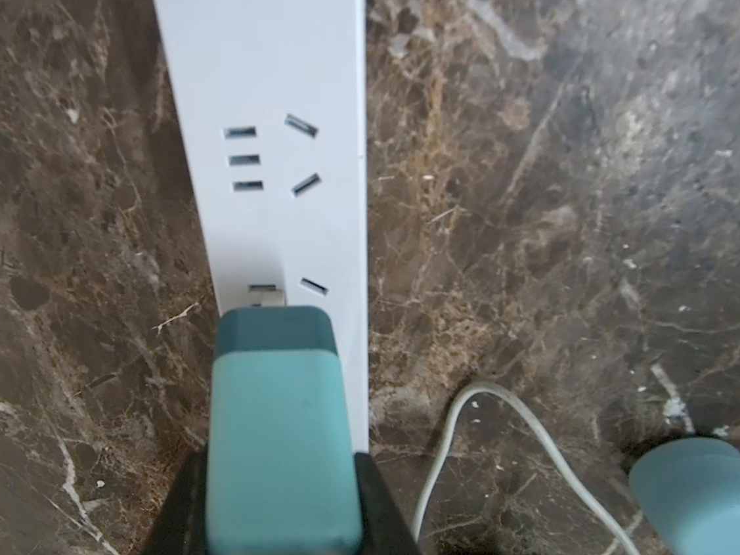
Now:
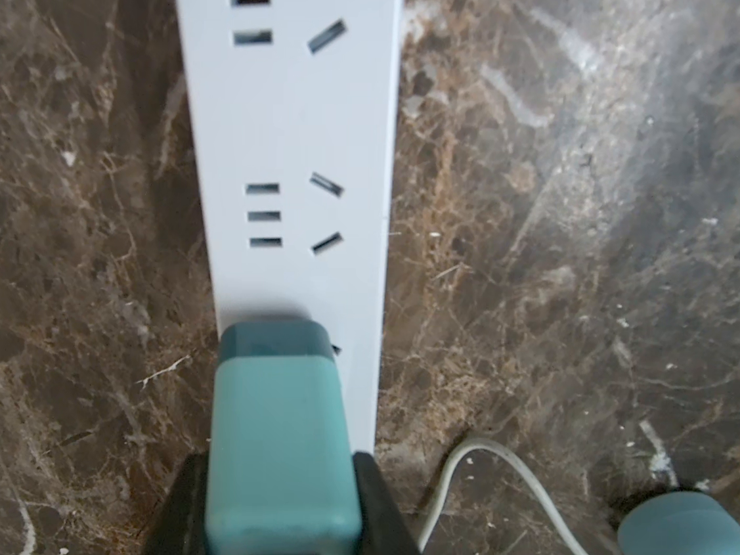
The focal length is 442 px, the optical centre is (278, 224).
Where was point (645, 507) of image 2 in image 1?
[656, 452]
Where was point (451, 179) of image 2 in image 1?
[442, 120]
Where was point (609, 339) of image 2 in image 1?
[616, 281]
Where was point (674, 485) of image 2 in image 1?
[690, 431]
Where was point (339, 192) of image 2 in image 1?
[314, 132]
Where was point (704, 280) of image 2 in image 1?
[718, 217]
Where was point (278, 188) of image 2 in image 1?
[255, 131]
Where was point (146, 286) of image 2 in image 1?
[153, 237]
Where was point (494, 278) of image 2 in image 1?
[492, 221]
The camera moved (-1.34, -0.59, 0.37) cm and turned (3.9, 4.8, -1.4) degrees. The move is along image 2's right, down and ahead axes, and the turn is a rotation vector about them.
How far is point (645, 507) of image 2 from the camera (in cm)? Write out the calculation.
Match in image 1: (656, 452)
Lens distortion: small, but non-square pixels can throw off triangulation
Estimated depth ≈ 17.1 cm
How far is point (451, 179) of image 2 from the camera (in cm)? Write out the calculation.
Match in image 1: (442, 120)
Lens distortion: small
With the camera's turn undone = (442, 120) rotated by (-3.9, -4.8, 1.4) degrees = (401, 157)
Shift in x = 401 - 451 = -50 px
Pixels from centre = 401 - 278 = 123 px
Depth = (focal length * move right - pixels from centre * move ahead) / shift = (442 * (-1.34) - 123 * 0.37) / (-50) = (-592.28 - 45.51) / (-50) = -637.79 / (-50) = 12.8 cm
